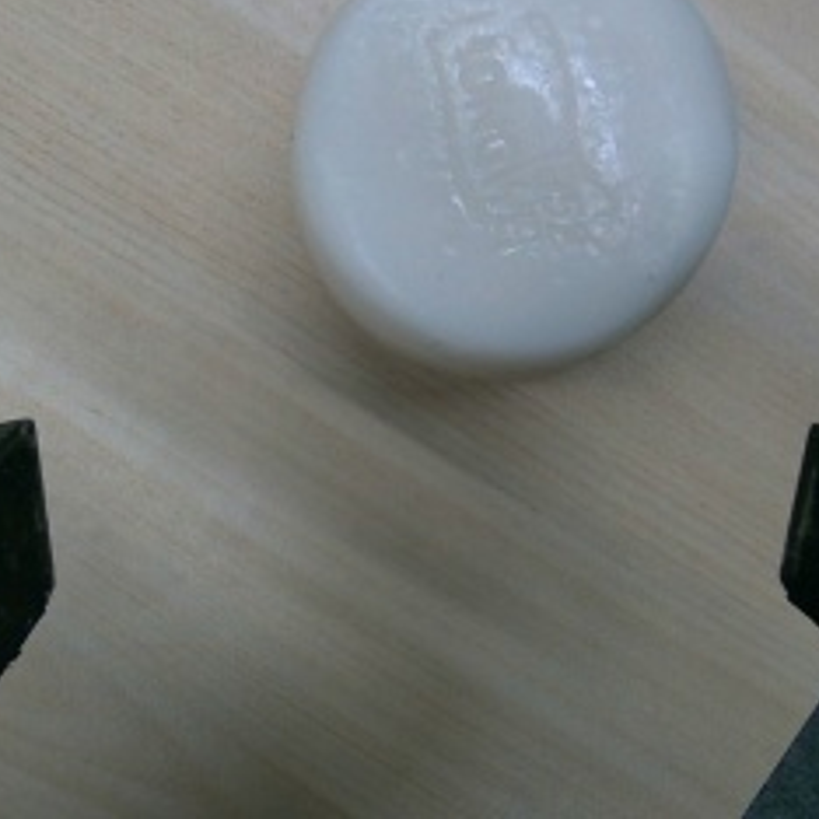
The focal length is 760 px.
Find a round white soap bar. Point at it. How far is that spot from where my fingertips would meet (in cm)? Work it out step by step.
Where the fingertips would meet: at (408, 442), depth: about 11.2 cm
Round white soap bar: at (516, 166), depth: about 10.4 cm
Forward = object depth - fingertip depth = 10.4 - 11.2 = -0.8 cm
Right of the fingertips: about 1.4 cm
Down from the fingertips: about -3.8 cm
Straight-line distance = sqrt(forward^2 + right^2 + down^2) = sqrt((-0.8)^2 + 1.4^2 + (-3.8)^2) = 4.1 cm
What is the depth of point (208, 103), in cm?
14.3
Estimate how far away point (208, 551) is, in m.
0.149
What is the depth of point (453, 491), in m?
0.147
